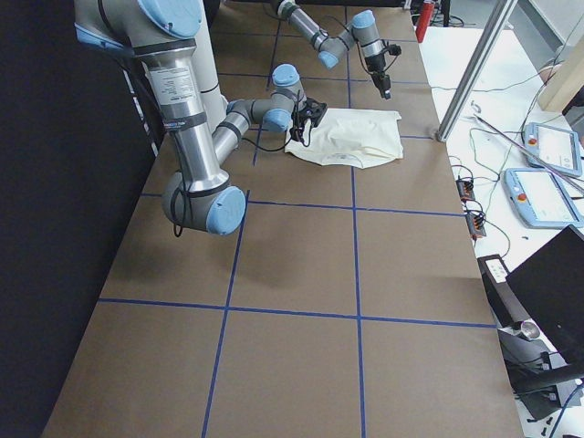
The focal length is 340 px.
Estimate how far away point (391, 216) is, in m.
1.214
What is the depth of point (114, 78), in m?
1.106
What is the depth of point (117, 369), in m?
0.924
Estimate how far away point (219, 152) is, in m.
0.965
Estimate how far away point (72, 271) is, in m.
0.978
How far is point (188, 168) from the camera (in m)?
0.730
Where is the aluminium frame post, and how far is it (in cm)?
(489, 39), 107.3 cm
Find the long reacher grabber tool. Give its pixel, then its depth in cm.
(559, 173), 142.3 cm
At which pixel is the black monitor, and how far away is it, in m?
(550, 282), 0.861 m
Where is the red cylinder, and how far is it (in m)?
(426, 14), 1.963 m
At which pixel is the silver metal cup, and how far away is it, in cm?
(529, 329), 106.2 cm
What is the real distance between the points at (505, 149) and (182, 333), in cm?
156.9
